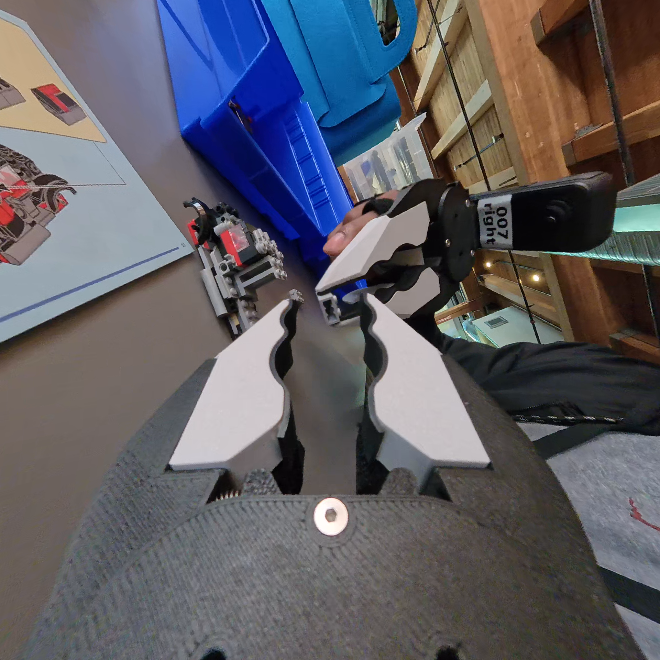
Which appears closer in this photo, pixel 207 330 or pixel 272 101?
pixel 207 330

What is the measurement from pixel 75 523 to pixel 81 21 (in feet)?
0.94

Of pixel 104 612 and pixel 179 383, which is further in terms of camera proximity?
pixel 179 383

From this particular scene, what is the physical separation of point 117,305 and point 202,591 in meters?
0.12

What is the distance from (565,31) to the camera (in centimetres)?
273.9

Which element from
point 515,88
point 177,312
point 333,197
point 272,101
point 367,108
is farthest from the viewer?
point 515,88

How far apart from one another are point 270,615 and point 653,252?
9.222ft

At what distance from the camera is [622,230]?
1898 mm

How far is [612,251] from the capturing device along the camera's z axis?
83.31 inches

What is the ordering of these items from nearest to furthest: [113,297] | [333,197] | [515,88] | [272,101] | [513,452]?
1. [513,452]
2. [113,297]
3. [333,197]
4. [272,101]
5. [515,88]

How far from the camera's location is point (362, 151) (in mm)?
730

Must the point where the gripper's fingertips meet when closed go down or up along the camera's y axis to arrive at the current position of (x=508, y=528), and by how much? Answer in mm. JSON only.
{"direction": "down", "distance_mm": 53}

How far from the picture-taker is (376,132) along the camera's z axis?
0.58m

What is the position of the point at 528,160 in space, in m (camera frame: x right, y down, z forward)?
(2.274, -1.940, 3.166)

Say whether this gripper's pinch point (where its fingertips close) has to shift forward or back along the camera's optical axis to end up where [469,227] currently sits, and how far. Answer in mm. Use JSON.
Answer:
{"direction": "forward", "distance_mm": 71}

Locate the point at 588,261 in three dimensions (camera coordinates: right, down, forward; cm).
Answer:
(316.8, -83.6, 339.2)

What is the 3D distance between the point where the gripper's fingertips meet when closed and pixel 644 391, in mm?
350

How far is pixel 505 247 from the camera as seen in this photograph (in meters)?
0.22

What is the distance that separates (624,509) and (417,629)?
0.28m

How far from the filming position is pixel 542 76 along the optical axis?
290.1cm

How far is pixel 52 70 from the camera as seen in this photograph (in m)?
0.14

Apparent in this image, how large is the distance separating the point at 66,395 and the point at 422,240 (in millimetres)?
201

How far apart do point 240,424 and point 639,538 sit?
296 mm

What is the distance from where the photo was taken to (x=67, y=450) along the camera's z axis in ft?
0.29

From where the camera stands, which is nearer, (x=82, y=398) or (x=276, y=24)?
(x=82, y=398)

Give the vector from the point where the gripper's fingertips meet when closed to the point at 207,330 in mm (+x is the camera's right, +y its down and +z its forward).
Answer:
(-76, 17, 19)

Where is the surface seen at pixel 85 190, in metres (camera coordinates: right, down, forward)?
(-0.115, -0.066, 0.131)
